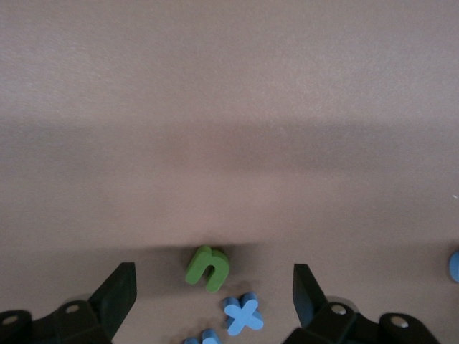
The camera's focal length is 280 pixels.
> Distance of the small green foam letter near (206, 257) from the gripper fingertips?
14 millimeters
